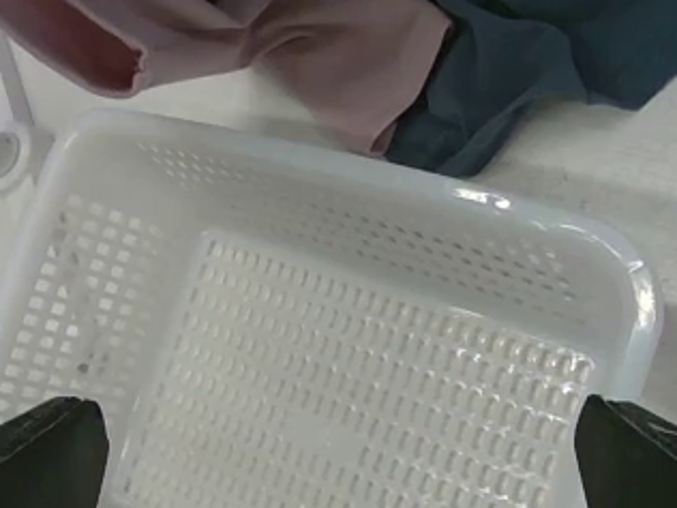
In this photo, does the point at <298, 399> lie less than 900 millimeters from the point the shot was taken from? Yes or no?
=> yes
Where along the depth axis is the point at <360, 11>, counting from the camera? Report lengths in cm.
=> 49.0 centimeters
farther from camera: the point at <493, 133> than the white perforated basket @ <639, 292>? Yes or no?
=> yes
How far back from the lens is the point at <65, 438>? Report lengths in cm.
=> 13.1 centimeters
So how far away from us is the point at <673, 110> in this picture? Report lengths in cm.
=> 41.1 centimeters
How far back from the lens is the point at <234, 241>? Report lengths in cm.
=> 52.4 centimeters
